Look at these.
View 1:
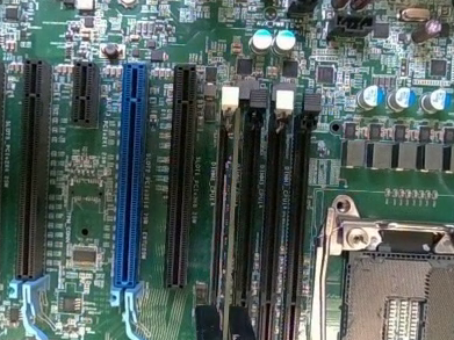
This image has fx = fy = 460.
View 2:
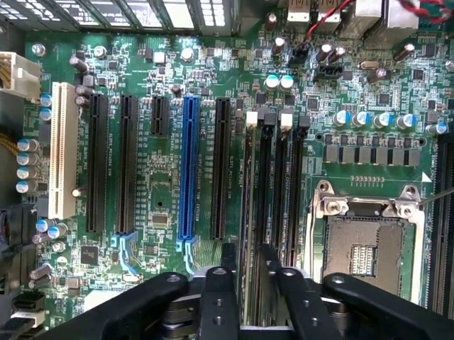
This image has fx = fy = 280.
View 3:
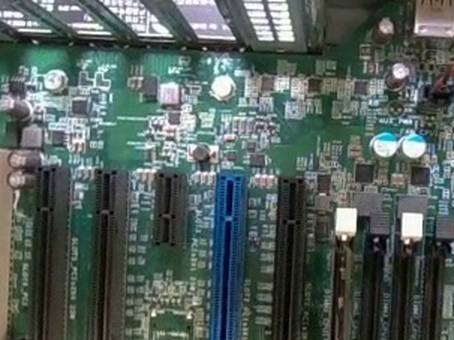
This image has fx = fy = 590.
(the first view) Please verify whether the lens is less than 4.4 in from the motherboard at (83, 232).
no
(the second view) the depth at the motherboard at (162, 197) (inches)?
roughly 7.3 in
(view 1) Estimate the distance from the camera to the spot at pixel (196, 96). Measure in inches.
roughly 7.4 in
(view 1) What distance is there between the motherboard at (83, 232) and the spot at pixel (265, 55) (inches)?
roughly 4.2 in
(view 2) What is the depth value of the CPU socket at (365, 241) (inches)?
roughly 7.1 in
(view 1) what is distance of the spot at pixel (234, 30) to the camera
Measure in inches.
roughly 7.6 in
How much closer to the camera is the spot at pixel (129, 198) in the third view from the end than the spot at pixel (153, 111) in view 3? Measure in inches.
1.1 in
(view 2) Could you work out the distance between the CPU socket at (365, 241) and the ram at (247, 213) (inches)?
roughly 3.1 in
